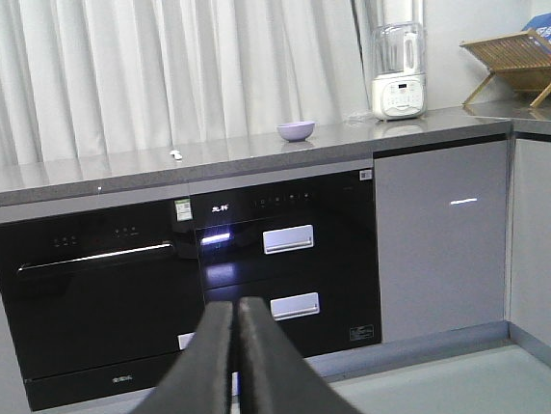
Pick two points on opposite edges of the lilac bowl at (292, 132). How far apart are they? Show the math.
Actual size: about 11.4 cm
Edges: (278, 132), (312, 132)
Apparent size = 312 - 278 = 34 px
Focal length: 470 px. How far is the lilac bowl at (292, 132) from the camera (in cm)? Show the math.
Distance from the camera = focal length * actual size / apparent size = 470 * 11.4 / 34 = 157.6 cm
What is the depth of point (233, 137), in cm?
202.3
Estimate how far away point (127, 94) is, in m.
1.97
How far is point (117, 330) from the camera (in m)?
1.49
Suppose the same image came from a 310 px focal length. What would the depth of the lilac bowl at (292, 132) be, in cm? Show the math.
Distance from the camera = focal length * actual size / apparent size = 310 * 11.4 / 34 = 103.9 cm
